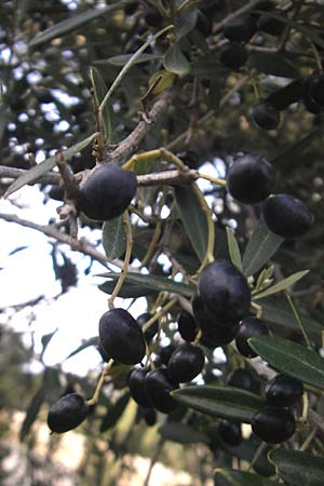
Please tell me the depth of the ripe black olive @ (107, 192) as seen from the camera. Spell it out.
Twenty-nine centimetres

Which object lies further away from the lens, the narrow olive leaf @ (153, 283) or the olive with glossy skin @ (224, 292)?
The narrow olive leaf

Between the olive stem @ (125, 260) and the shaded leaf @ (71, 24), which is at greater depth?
The shaded leaf

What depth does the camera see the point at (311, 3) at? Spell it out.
Forty-seven centimetres

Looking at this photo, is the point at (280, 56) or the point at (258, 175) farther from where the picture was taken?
The point at (280, 56)

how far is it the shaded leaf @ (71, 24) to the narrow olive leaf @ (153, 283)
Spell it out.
Thirteen centimetres

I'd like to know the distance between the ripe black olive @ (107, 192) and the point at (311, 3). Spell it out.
Twenty-one centimetres

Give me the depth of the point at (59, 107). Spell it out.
Fifty-eight centimetres

